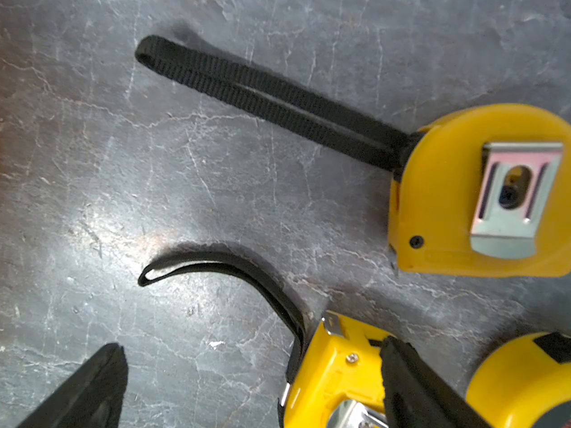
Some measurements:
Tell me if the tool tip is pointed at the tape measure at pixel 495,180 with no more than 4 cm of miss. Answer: No.
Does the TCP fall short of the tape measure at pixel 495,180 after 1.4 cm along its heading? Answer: Yes.
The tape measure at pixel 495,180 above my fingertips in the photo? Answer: Yes.
